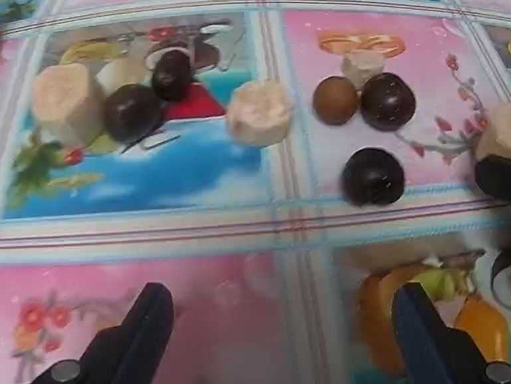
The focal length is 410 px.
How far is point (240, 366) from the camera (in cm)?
13.4
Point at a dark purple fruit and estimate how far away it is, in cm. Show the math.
Pixel: (373, 176)
Edge pixels: (341, 177), (404, 177)
Apparent span = 404 - 341 = 63 px
True span ≈ 2.6 cm
Distance from the camera = focal length × true span / apparent span = 410 × 2.6 / 63 = 16.9 cm
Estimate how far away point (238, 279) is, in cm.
15.1
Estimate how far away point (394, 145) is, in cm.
19.0
